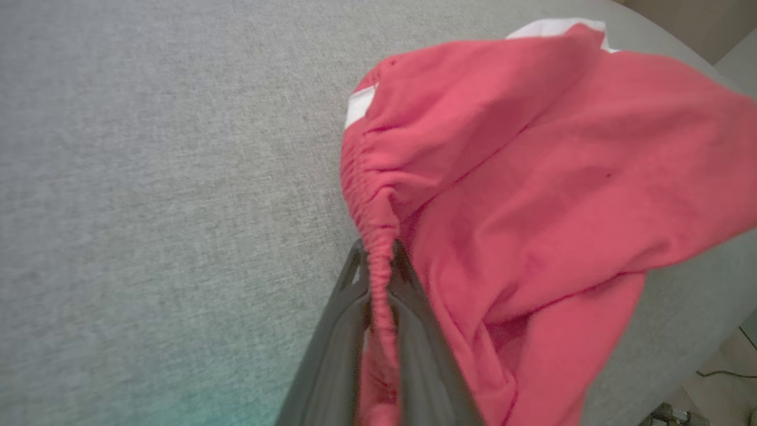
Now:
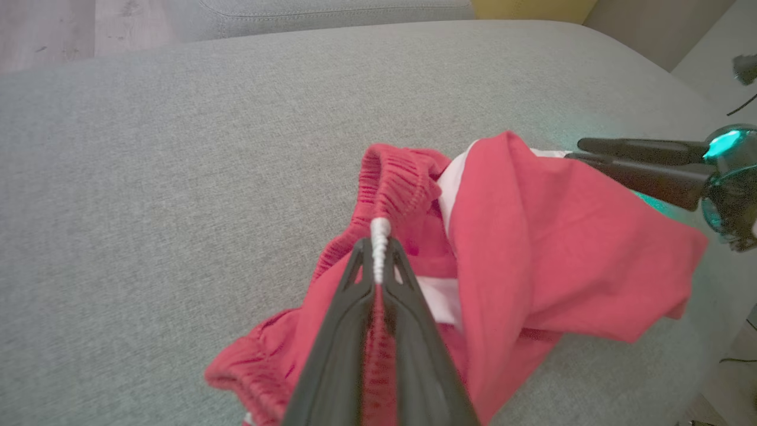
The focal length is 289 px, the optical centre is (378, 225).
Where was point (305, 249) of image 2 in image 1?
[287, 93]
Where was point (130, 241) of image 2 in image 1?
[93, 53]
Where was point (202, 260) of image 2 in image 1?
[167, 80]
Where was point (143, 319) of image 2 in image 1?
[85, 120]
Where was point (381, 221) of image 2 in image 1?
moved
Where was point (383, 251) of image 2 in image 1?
moved
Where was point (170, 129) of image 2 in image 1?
out of view
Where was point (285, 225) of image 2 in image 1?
[269, 68]
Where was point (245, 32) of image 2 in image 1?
out of view
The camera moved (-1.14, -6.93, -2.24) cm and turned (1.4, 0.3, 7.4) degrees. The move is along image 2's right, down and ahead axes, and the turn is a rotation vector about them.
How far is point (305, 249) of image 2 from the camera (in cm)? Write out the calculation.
Match in image 1: (287, 93)
Lens distortion: small
With the camera's turn undone = (287, 93) rotated by (-1.4, -0.3, -7.4) degrees = (271, 114)
Shift in y = 114 - 249 = -135 px
Pixels from centre = 114 - 225 = -111 px
Depth = (focal length * move down - pixels from centre * move ahead) / shift = (289 * (-6.93) - (-111) * (-2.24)) / (-135) = (-2002.77 - 248.64) / (-135) = -2251.41 / (-135) = 16.7 cm
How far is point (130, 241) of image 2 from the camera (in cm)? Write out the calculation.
Match in image 1: (93, 53)
Lens distortion: too large to triangulate
Depth ≈ 15.2 cm
